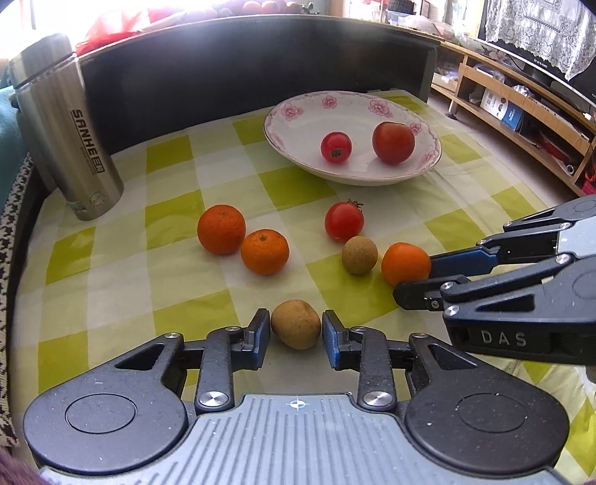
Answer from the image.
From the camera's viewpoint, the closer of the orange at (406, 263) and the small brown fruit at (295, 328) is the small brown fruit.
Measured across, the small brown fruit at (295, 328) comes to 2.8 centimetres.
Between the flowered plate at (298, 112) and the tomato at (344, 227), the more distant from the lens is the flowered plate.
